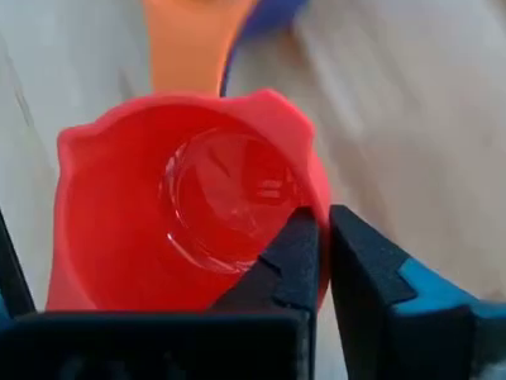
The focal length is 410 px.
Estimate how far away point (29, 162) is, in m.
0.26
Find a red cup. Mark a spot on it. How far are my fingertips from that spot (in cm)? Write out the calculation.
Where the fingertips would meet: pixel (324, 223), depth ≈ 10.9 cm
Red cup: pixel (191, 170), depth ≈ 13.4 cm
Ahead = object depth − fingertip depth = 13.4 − 10.9 = 2.5 cm
Right of the fingertips ≈ -4.1 cm
Down from the fingertips ≈ -1.3 cm
Total distance = √(ahead² + right² + down²) = √(2.5² + (-4.1)² + (-1.3)²) = 5.0 cm
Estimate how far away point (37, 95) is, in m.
0.26
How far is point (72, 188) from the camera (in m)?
0.11
